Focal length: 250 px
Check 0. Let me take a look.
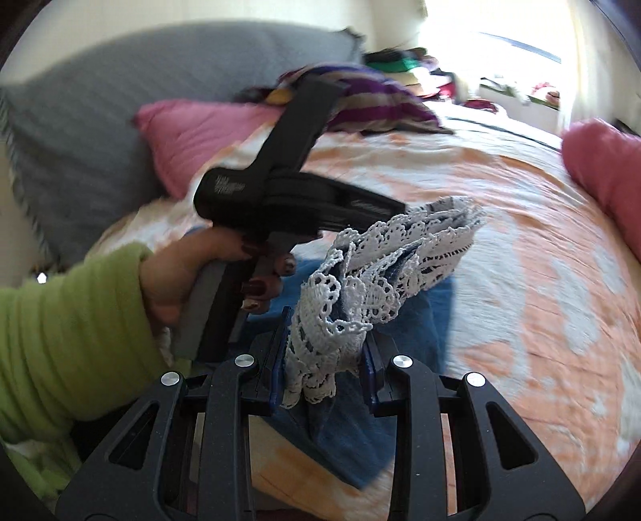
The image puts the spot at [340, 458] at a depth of 5.3 in.
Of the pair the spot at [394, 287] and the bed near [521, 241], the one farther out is the bed near [521, 241].
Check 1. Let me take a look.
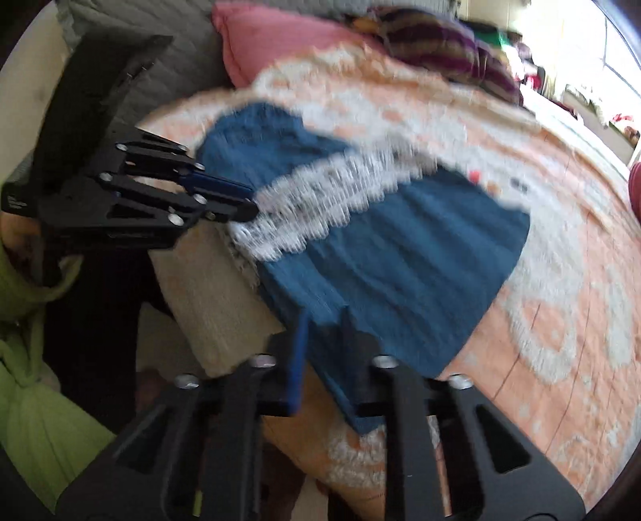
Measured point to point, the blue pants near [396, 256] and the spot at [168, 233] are 5.4 in apart.
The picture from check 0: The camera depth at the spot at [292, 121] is 4.8 in.
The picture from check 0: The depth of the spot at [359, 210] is 4.5 in.
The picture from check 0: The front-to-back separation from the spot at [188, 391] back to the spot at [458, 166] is 17.6 in.
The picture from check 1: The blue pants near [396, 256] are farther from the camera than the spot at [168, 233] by 1.8 in.
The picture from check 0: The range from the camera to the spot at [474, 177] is 18.6 in.
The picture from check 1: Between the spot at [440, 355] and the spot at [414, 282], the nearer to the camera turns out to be the spot at [440, 355].
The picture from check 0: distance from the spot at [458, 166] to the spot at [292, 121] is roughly 21.5 in
